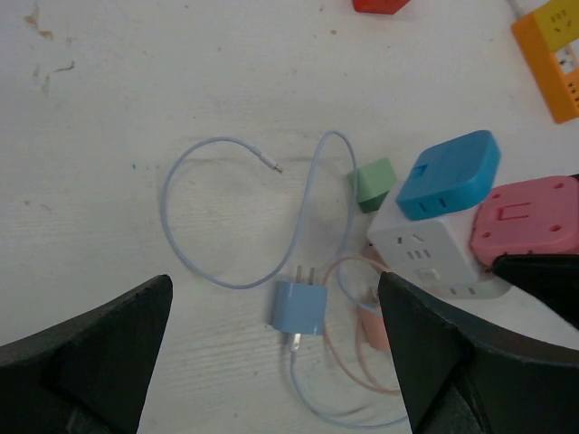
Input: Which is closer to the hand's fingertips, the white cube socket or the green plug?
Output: white cube socket
